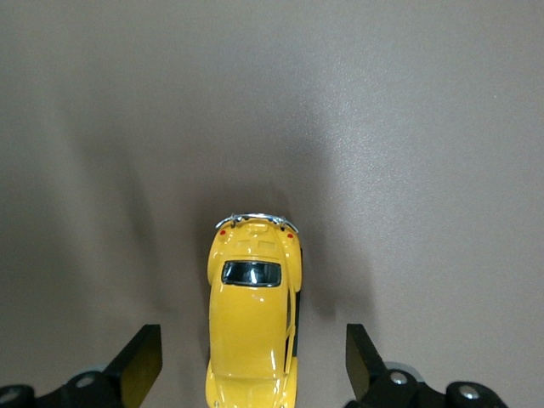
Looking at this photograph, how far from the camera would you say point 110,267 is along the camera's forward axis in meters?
0.180

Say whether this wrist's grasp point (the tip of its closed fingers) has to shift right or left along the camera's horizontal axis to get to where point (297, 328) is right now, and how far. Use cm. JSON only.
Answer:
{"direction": "right", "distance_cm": 2.3}

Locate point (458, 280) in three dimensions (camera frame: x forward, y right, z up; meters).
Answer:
(0.173, 0.097, -0.039)

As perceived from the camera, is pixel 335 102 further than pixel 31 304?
No

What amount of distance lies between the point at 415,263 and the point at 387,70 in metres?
0.098

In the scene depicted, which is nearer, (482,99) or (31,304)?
(482,99)

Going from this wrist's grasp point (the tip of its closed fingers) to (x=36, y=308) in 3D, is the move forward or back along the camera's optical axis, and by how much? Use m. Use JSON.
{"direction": "forward", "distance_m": 0.022}

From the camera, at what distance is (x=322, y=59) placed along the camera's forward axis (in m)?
0.159

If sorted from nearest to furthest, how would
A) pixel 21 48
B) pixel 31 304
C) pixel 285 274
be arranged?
pixel 285 274 < pixel 21 48 < pixel 31 304

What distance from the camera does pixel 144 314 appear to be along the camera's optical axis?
0.184 m

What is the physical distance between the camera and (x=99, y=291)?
18.3cm

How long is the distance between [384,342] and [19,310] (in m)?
0.207

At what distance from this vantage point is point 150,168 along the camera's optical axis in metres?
0.171

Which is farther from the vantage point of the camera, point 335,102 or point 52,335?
point 52,335

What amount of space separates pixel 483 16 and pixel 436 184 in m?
0.080

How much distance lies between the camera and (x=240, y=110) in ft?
0.540

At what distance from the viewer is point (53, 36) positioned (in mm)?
163

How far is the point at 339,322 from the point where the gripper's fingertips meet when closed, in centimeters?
4.8

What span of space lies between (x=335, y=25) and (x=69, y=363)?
235 millimetres

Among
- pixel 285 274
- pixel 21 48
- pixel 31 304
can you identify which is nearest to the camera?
pixel 285 274

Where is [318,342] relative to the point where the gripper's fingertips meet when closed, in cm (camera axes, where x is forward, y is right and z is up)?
(1.8, 3.5, -1.3)

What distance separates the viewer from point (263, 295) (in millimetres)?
139

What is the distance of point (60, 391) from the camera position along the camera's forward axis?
0.338 feet

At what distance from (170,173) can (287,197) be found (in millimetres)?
62

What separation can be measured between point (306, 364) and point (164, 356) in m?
0.081

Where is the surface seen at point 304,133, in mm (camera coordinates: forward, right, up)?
(165, 15, 37)

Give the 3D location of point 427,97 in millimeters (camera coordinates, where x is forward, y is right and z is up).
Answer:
(160, 75, 54)
